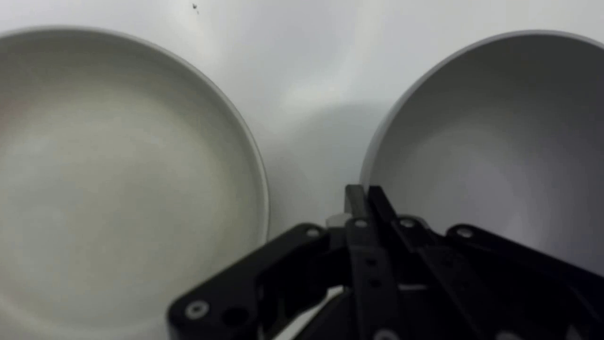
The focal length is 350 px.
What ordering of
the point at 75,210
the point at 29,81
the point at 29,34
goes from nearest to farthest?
the point at 29,34
the point at 29,81
the point at 75,210

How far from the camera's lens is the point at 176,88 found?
0.23m

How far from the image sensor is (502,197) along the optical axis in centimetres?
25.2

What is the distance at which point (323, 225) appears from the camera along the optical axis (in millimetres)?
293

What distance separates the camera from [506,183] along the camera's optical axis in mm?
251

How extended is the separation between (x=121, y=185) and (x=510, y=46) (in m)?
0.26

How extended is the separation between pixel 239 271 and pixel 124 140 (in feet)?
0.62

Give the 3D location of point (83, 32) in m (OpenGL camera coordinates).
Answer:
(-0.125, 0.079, -0.197)

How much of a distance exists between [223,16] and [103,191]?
155 mm

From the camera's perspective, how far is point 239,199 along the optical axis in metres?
0.25

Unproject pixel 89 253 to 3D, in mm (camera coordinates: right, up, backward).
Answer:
(-151, -58, -244)

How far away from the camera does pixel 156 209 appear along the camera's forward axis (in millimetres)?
253

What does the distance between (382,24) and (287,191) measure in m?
0.16

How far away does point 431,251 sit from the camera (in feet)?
0.34

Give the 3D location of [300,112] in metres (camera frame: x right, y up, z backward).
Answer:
(-0.003, 0.048, -0.281)

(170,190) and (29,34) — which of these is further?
(170,190)

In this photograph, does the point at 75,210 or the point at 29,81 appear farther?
the point at 75,210

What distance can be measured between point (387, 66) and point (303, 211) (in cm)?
14.1

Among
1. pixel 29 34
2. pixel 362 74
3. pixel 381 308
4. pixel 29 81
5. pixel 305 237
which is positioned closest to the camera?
pixel 381 308

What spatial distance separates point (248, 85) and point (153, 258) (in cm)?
14.7

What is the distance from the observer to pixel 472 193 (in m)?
0.25

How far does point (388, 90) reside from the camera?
0.970ft

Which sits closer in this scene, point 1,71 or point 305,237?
point 305,237
